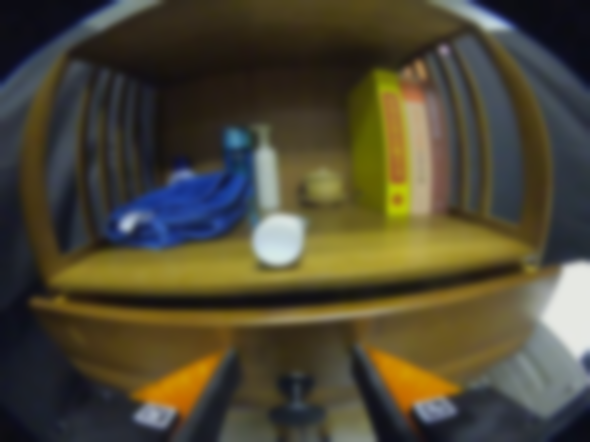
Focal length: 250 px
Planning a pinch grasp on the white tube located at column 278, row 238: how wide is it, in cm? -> 4.0 cm
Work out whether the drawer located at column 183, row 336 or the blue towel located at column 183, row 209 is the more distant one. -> The blue towel
